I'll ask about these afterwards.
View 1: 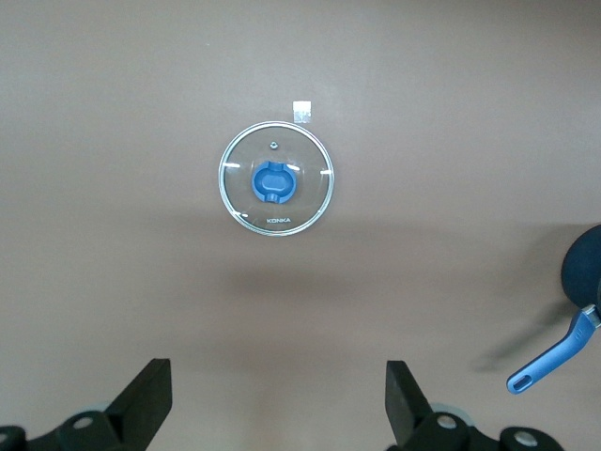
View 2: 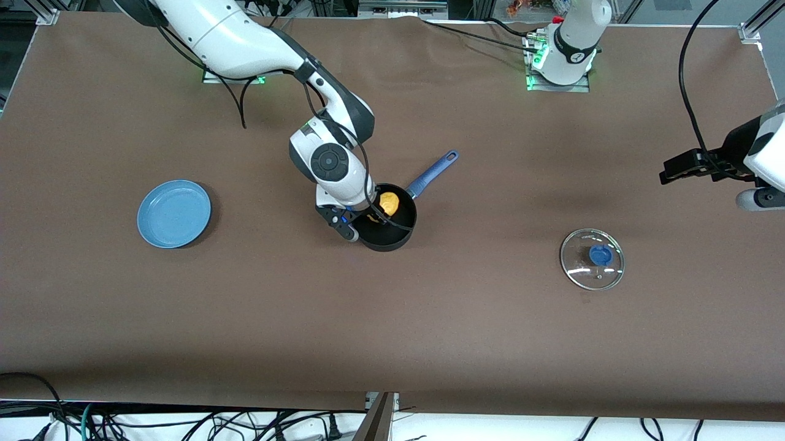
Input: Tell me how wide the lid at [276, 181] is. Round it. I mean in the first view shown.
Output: Around 17 centimeters.
